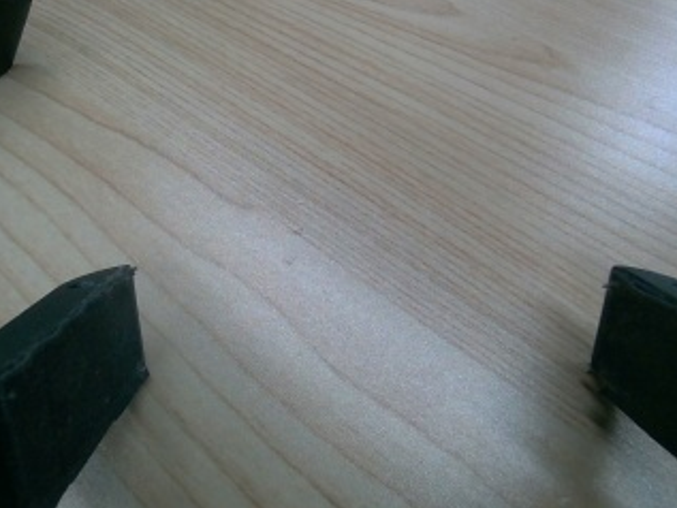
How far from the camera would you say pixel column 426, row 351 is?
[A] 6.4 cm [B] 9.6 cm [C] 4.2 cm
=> B
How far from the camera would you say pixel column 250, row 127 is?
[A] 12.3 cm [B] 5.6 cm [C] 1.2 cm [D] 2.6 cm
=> A
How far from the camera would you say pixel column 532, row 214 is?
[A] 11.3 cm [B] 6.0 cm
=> A
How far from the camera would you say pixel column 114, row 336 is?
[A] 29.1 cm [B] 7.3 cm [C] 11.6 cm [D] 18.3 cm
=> B
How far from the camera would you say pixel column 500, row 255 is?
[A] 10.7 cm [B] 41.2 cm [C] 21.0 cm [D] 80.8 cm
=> A
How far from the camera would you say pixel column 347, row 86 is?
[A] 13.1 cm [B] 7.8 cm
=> A
